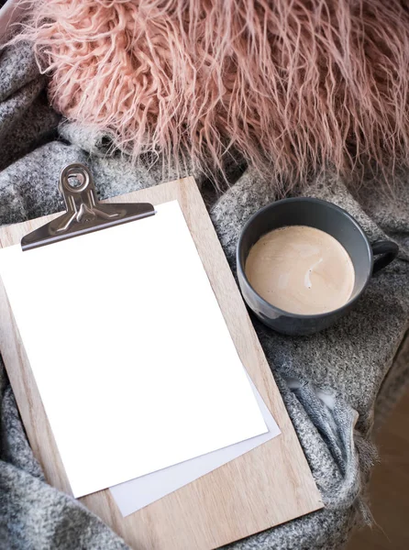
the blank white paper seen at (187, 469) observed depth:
66 centimeters.
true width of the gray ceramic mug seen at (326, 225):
10 centimeters.
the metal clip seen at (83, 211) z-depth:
72 centimeters.
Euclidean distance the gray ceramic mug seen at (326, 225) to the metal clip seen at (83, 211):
19 centimeters.
